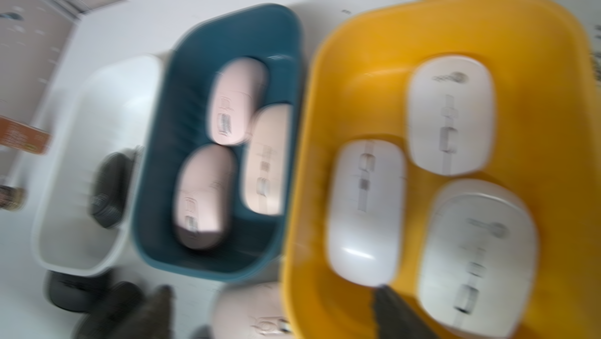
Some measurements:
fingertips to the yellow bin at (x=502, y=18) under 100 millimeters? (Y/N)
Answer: N
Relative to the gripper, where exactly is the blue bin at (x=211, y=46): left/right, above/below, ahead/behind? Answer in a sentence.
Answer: 77 millimeters to the left, 58 millimeters up and 264 millimeters forward to get there.
